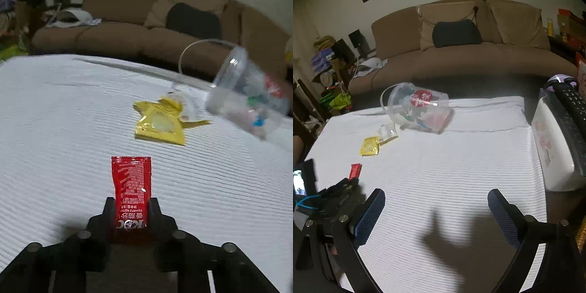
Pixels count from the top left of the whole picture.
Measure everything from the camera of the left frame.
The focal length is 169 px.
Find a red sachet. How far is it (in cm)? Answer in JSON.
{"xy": [132, 188], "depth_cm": 13.0}
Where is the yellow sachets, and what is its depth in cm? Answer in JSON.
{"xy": [160, 121], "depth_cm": 18.1}
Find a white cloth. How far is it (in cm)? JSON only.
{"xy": [23, 148], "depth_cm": 14.9}
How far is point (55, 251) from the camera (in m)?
0.07
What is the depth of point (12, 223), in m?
0.10
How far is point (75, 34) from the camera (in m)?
0.61
